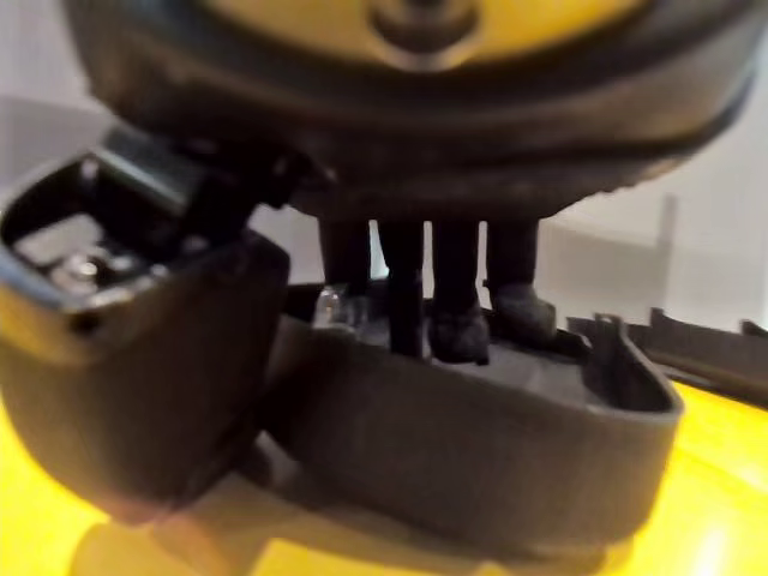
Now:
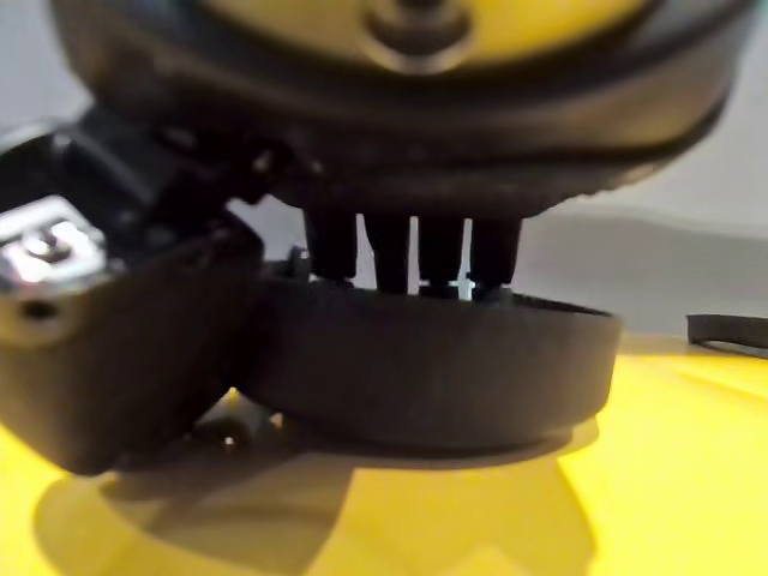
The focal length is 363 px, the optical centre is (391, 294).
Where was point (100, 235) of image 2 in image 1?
moved
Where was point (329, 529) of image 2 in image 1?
out of view
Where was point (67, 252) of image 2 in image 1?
moved
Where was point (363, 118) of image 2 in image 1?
on the gripper
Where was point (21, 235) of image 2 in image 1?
moved
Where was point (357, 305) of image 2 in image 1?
moved
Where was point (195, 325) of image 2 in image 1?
on the gripper
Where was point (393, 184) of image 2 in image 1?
on the gripper
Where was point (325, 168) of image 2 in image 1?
on the gripper
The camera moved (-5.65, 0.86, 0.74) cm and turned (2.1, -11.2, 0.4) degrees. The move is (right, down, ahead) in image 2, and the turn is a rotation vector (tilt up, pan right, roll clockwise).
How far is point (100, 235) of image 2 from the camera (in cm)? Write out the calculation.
In image 1: it moved, so can't triangulate
Estimated depth ≈ 5.5 cm
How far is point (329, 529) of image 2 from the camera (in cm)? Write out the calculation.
In image 1: out of view, so can't triangulate
Estimated depth ≈ 7.8 cm
